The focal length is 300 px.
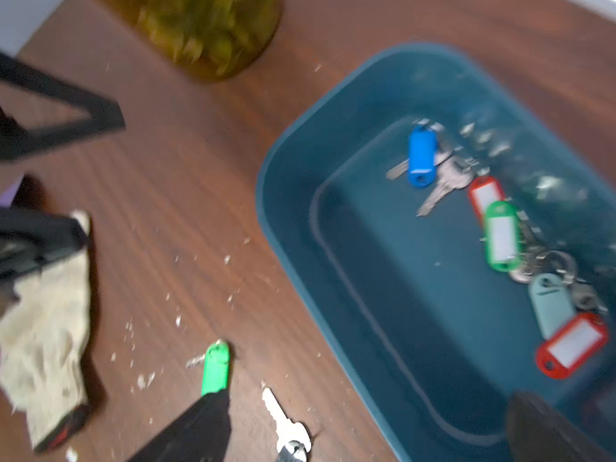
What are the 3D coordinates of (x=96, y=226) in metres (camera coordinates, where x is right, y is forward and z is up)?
(-0.216, 0.352, 0.003)

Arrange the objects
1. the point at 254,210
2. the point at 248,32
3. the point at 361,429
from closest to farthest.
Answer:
the point at 361,429
the point at 254,210
the point at 248,32

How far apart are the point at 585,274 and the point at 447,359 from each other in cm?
10.6

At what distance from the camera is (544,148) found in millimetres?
158

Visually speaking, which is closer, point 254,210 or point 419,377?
point 419,377

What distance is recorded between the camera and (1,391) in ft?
1.104

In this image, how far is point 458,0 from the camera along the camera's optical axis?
0.274 m

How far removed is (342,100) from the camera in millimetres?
213

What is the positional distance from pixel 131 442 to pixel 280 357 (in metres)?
0.146

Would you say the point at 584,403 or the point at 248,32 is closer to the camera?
the point at 584,403

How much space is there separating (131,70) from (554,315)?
48.6cm

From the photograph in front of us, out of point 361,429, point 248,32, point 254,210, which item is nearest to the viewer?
point 361,429

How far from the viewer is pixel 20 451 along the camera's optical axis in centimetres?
31.1

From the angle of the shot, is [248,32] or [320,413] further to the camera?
[248,32]

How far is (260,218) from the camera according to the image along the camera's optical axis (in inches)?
8.20

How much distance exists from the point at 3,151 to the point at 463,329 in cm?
30.4

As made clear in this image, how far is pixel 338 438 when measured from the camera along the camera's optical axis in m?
0.215

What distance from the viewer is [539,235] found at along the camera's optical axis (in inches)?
7.61

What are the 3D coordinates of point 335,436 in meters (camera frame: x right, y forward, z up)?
(0.021, 0.216, -0.140)

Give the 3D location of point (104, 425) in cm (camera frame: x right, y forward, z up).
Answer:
(-17.2, 28.7, -15.7)

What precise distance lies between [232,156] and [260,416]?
22.0cm

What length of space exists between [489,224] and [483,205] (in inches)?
0.57

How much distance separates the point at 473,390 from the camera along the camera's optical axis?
18.9 cm
